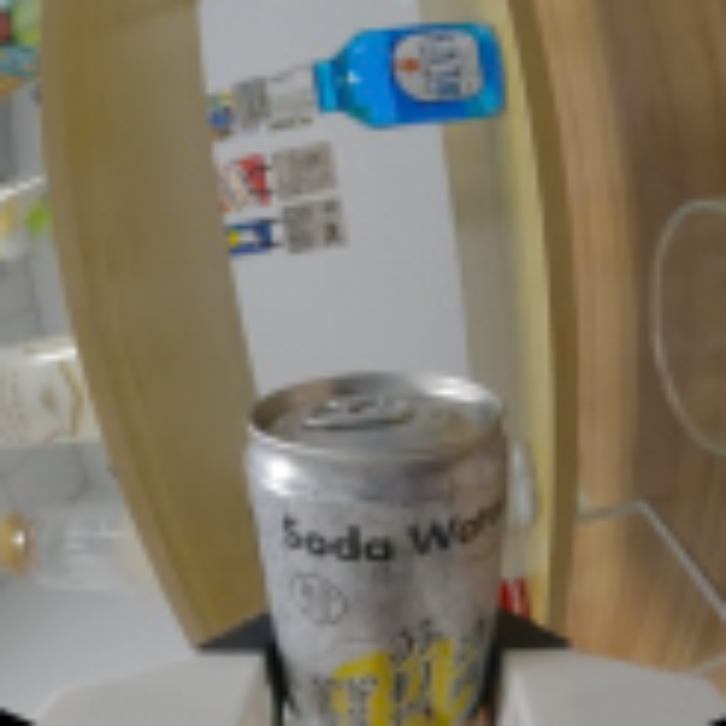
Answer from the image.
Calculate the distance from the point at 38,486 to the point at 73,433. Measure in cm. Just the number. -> 218.7
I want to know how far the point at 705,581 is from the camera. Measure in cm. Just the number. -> 29.3
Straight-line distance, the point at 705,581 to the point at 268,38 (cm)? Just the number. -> 212.8
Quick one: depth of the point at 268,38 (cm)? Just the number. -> 172.2
